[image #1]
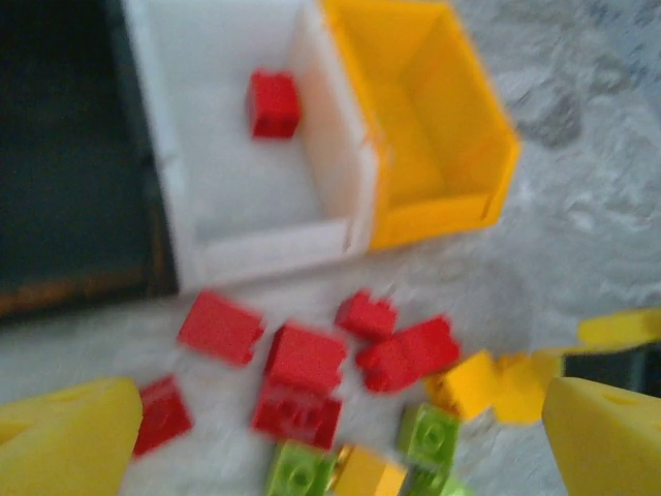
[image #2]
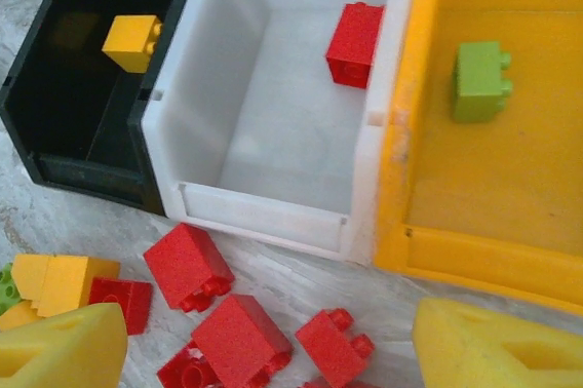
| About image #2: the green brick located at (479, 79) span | 42 millimeters |
